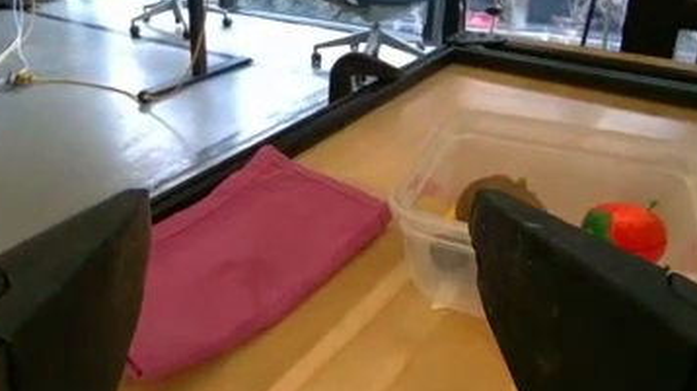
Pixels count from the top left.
From the tips of the fingers, how far forward along the approach axis is the tupperware at x=690, y=195? In centimetres, please. Leave out the unit. Answer: 25.0
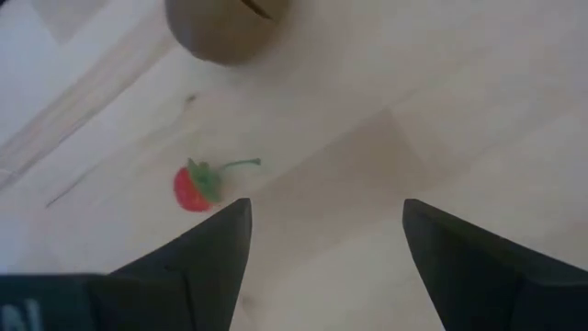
From the tips of the fingers, how far forward along the approach axis is the green stem at x=192, y=187? In centimetres, please. Leave out the unit. Answer: 4.8
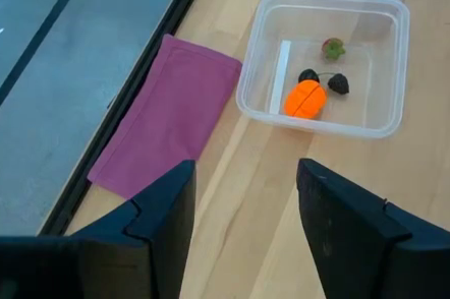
From the tips of the fingers, how far forward along the approach axis is the purple cloth at x=169, y=116? In centimetres, please. Leave out the unit. Answer: 31.2
